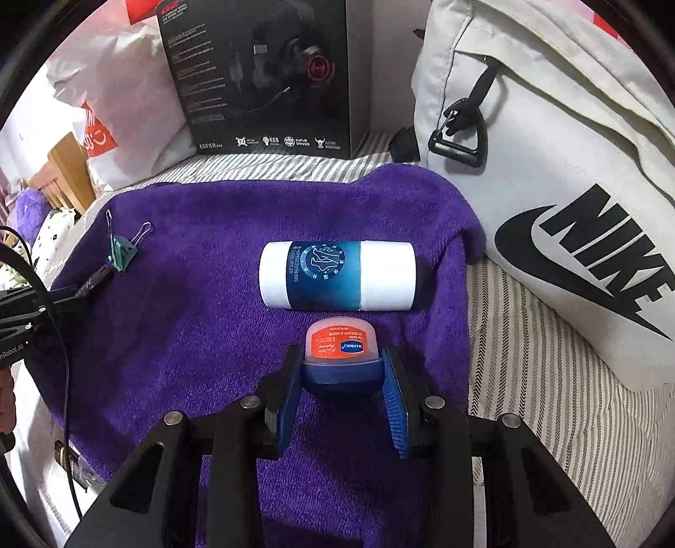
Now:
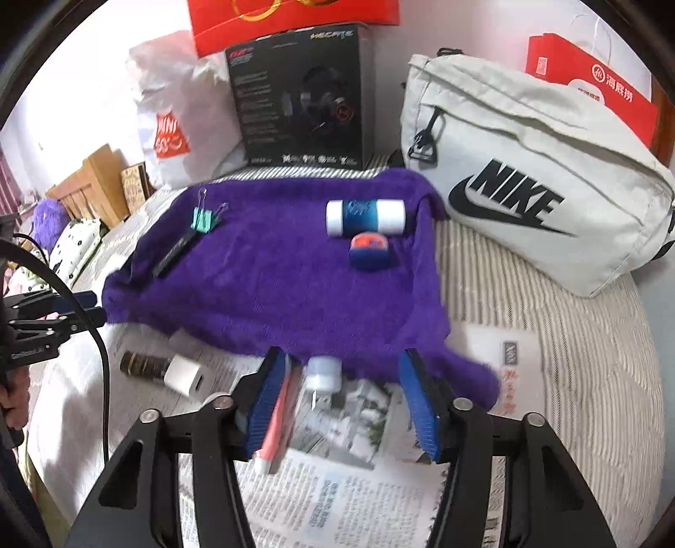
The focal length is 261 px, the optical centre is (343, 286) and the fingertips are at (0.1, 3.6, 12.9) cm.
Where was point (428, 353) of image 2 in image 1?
out of view
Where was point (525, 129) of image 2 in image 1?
[640, 140]
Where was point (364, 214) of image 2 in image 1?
[334, 275]
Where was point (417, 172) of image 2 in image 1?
[443, 176]
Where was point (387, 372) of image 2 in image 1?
out of view
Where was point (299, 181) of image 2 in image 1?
[237, 189]
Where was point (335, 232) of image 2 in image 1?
[276, 303]
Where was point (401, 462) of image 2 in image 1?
out of view
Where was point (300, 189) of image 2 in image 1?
[241, 200]
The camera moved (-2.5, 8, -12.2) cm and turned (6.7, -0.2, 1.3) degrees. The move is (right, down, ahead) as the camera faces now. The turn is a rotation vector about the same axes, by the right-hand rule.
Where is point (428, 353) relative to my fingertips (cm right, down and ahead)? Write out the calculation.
Same point in image 1: out of view, so can't triangulate
Estimated depth ≈ 14.3 cm
Right of the camera ≈ 5.0 cm
Down from the camera ≈ 3.9 cm
From the fingertips = (right, down, depth) - fingertips = (5.0, 3.9, 14.3) - (0.1, 3.6, 12.9) = (4.9, 0.3, 1.4) cm
Is that point where the fingertips would close? maybe
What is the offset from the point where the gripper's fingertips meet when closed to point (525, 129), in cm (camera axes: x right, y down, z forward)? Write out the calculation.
Same point in image 1: (640, 140)
Lens distortion: too large to triangulate
Estimated depth ≈ 17.1 cm
Right of the camera ≈ 17.7 cm
Down from the camera ≈ -15.3 cm
From the fingertips = (right, down, depth) - fingertips = (17.7, -15.3, 17.1) - (0.1, 3.6, 12.9) = (17.6, -18.9, 4.2) cm
Is that point where the fingertips would close? no
